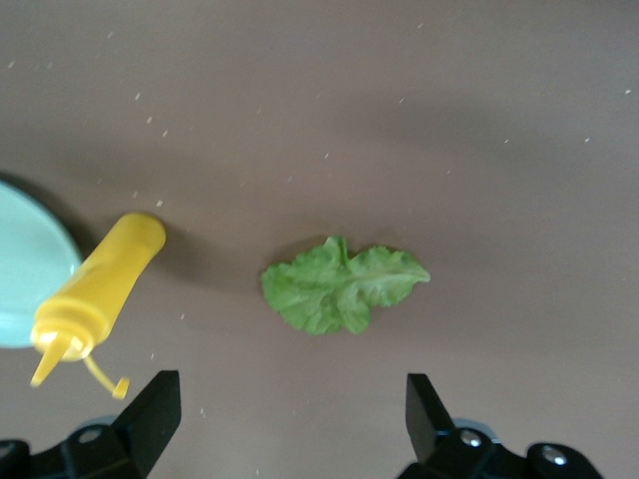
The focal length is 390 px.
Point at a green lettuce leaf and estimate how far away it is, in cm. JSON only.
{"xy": [324, 291], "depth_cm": 40.6}
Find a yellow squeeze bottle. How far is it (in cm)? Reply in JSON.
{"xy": [76, 318], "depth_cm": 24.9}
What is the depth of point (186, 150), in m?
0.341
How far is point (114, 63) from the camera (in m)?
0.307
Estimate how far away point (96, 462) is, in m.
0.095
